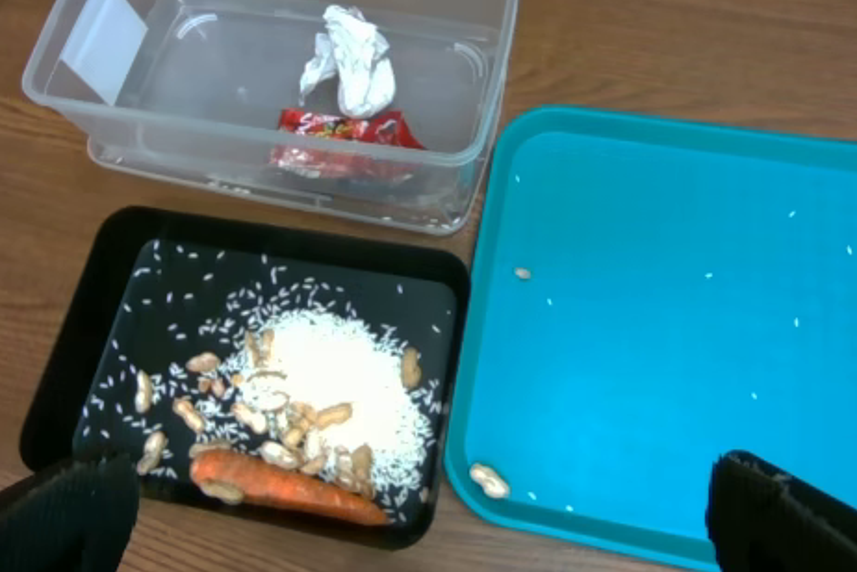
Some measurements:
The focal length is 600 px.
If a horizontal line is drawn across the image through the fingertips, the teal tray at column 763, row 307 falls above it.
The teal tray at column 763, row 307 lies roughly 39.2 cm from the fingertips.
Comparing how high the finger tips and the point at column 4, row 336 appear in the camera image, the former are lower.
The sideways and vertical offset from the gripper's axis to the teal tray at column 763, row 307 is 23.2 cm to the right and 13.6 cm down.
